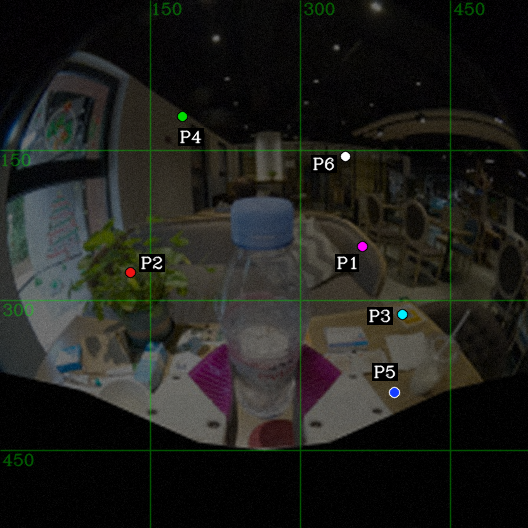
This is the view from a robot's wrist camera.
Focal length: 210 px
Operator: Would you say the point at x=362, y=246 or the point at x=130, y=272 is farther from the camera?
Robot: When the point at x=362, y=246 and the point at x=130, y=272 are compared by camera distance, the farther is the point at x=362, y=246.
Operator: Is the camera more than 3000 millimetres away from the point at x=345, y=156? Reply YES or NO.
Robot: YES
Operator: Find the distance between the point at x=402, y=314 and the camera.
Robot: The camera's distance to the point at x=402, y=314 comes out to 498 millimetres.
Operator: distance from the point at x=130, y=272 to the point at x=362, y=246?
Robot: The Euclidean distance from the point at x=130, y=272 to the point at x=362, y=246 measures 1143 millimetres.
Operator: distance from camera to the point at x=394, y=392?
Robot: From the viewpoint of this photo, the point at x=394, y=392 is 270 millimetres away.
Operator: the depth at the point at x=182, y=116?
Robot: The camera sees the point at x=182, y=116 at a depth of 2413 millimetres.
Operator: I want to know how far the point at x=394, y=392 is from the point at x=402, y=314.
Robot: Taking depth into account, the point at x=394, y=392 and the point at x=402, y=314 are 292 millimetres apart.
